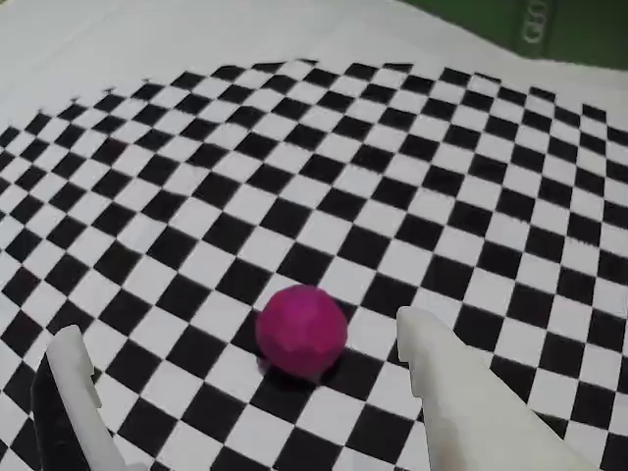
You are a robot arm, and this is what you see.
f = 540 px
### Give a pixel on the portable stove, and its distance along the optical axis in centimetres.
Portable stove not visible

